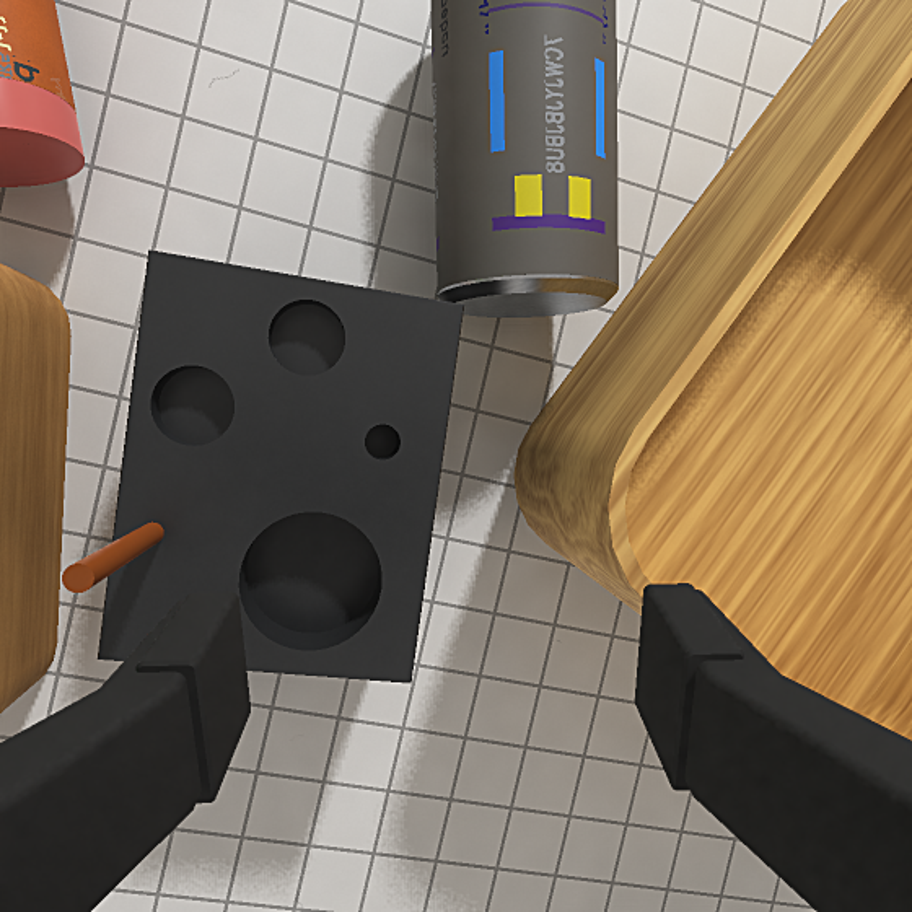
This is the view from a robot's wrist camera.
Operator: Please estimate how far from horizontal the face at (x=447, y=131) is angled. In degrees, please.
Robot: roughly 69°
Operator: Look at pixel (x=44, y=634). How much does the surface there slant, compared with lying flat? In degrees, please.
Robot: roughly 90°
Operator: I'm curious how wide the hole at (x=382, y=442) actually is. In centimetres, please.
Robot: roughly 1 cm
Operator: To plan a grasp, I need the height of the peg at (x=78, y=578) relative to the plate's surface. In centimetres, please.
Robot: roughly 6 cm
